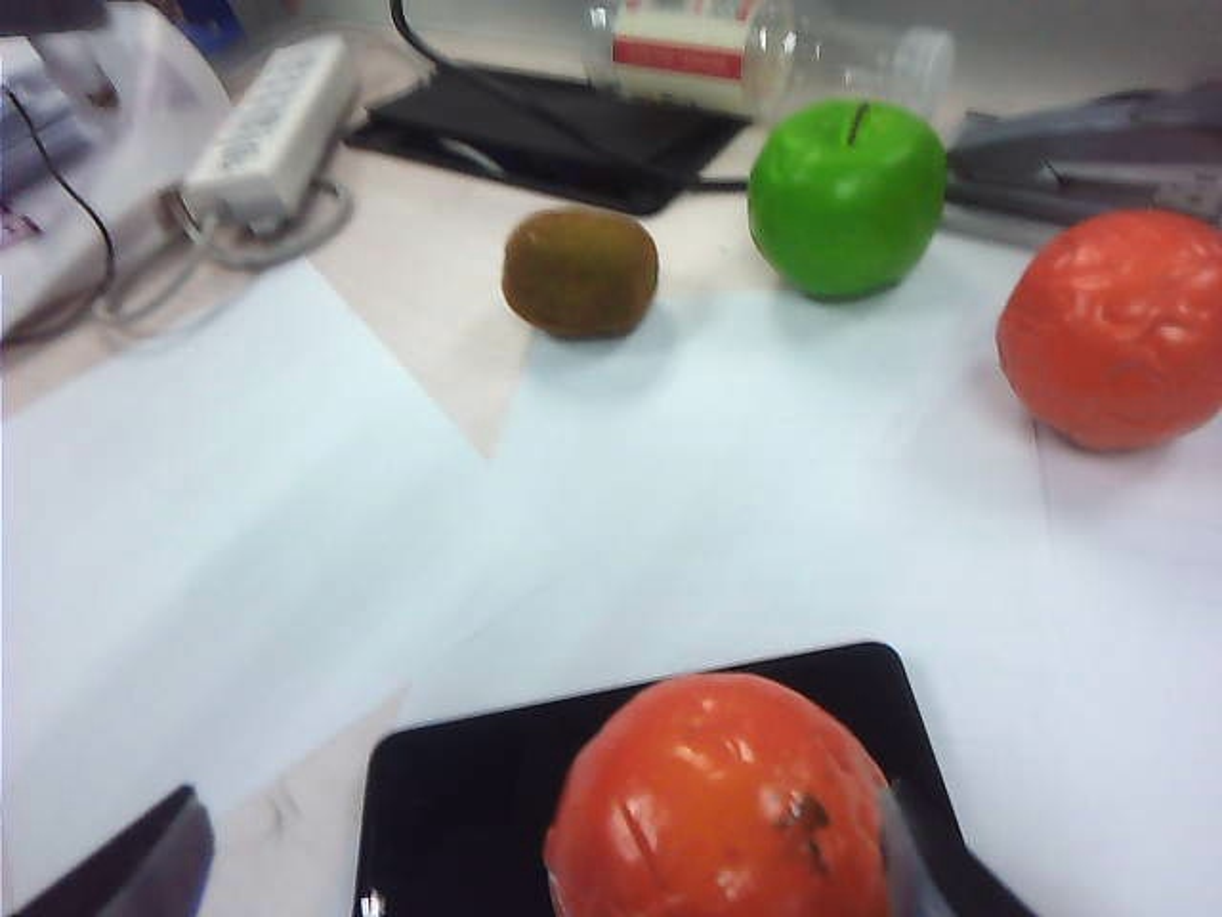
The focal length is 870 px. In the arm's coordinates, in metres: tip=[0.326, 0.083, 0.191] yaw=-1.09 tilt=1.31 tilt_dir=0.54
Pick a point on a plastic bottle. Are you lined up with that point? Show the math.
Plastic bottle: at (753, 58)
Going straight down, the gripper lands: below the picture
Gap right in the picture ≈ 0.047 m
Gap up in the picture ≈ 0.425 m
Picture right, in the arm's axes = (cos(yaw), sin(yaw)) = (cos(-1.09), sin(-1.09)) = (0.462, -0.887)
Picture up, in the arm's axes = (-sin(yaw), cos(yaw)) = (0.887, 0.462)
Move = gap right × picture right + gap up × picture up = 0.047 × (0.462, -0.887) + 0.425 × (0.887, 0.462) = (0.399, 0.155) m
New position = tip + move = (0.326, 0.083) + (0.399, 0.155) = (0.725, 0.238) m
Distance to move = √(0.399² + 0.155²) = 0.428 m
Lined up (within 0.02 m)? 0.428 ≥ 0.02, so no
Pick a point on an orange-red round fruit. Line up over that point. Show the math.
Orange-red round fruit: at (1110, 333)
Going straight down, the gripper lands: below the picture
Gap right in the picture ≈ 0.132 m
Gap up in the picture ≈ 0.169 m
Picture right, in the arm's axes = (cos(yaw), sin(yaw)) = (cos(-1.09), sin(-1.09)) = (0.462, -0.887)
Picture up, in the arm's axes = (-sin(yaw), cos(yaw)) = (0.887, 0.462)
Move = gap right × picture right + gap up × picture up = 0.132 × (0.462, -0.887) + 0.169 × (0.887, 0.462) = (0.211, -0.039) m
New position = tip + move = (0.326, 0.083) + (0.211, -0.039) = (0.537, 0.044) m
Distance to move = √(0.211² + (-0.039)²) = 0.215 m
Lined up to begin with (within 0.02 m)? 0.215 ≥ 0.02, so no
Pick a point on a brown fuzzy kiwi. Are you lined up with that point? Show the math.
Brown fuzzy kiwi: at (579, 277)
Going straight down, the gripper lands: below the picture
Gap right in the picture ≈ -0.040 m
Gap up in the picture ≈ 0.269 m
Picture right, in the arm's axes = (cos(yaw), sin(yaw)) = (cos(-1.09), sin(-1.09)) = (0.462, -0.887)
Picture up, in the arm's axes = (-sin(yaw), cos(yaw)) = (0.887, 0.462)
Move = gap right × picture right + gap up × picture up = -0.040 × (0.462, -0.887) + 0.269 × (0.887, 0.462) = (0.220, 0.160) m
New position = tip + move = (0.326, 0.083) + (0.220, 0.160) = (0.546, 0.243) m
Distance to move = √(0.220² + 0.160²) = 0.272 m
Lined up (within 0.02 m)? 0.272 ≥ 0.02, so no
